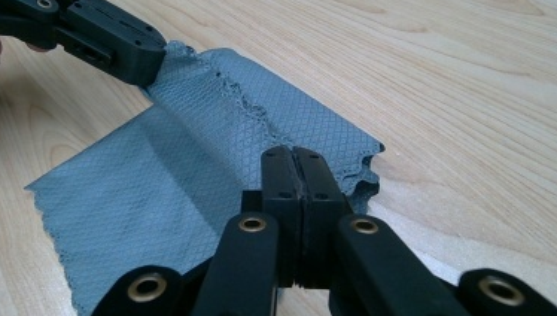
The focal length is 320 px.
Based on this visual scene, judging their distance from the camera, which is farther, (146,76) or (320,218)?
(146,76)

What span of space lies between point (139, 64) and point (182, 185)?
57 mm

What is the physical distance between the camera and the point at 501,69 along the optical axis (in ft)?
0.639

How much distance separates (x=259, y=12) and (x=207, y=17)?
0.131ft

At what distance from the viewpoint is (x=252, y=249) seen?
0.060m

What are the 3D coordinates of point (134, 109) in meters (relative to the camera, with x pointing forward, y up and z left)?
(0.193, 0.029, 0.087)

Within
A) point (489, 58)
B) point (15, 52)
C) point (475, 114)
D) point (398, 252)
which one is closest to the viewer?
point (398, 252)

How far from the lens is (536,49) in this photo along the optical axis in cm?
20.2

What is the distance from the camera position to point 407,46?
0.211 metres

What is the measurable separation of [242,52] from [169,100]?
96 mm

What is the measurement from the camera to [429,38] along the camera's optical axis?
21.5 centimetres

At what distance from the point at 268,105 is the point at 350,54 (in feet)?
0.328

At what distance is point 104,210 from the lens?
15.1 centimetres

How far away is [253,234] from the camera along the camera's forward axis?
0.064m

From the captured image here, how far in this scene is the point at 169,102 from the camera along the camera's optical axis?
0.445 feet

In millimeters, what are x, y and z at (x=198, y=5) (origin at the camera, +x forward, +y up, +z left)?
(256, 121, 63)

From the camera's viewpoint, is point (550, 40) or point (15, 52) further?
point (15, 52)

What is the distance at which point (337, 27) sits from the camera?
227 millimetres

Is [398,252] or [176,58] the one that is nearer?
[398,252]

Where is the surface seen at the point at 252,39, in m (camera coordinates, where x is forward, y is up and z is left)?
(0.225, 0.082, 0.018)

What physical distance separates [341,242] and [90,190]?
5.63 inches

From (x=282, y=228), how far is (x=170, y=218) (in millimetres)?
74

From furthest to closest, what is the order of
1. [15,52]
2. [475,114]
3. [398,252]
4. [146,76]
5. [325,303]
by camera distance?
1. [15,52]
2. [475,114]
3. [146,76]
4. [325,303]
5. [398,252]
